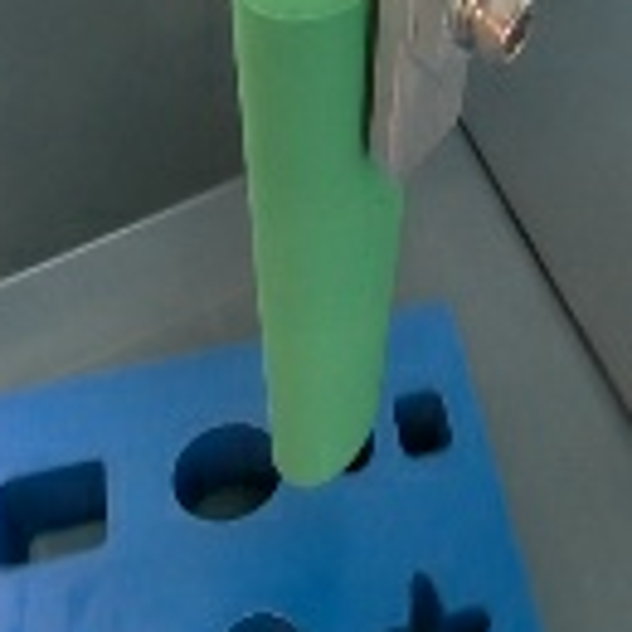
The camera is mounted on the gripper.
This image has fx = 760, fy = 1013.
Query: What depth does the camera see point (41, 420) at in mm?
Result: roughly 324 millimetres
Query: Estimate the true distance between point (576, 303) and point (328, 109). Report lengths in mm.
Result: roughly 313 millimetres
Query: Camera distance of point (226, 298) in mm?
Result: roughly 411 millimetres
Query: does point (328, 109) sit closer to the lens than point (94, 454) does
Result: yes
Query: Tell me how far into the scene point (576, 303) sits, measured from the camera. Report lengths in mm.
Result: roughly 410 millimetres
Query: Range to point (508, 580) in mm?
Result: roughly 307 millimetres
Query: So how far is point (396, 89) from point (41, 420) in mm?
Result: roughly 248 millimetres
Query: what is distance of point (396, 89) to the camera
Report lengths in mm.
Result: roughly 122 millimetres
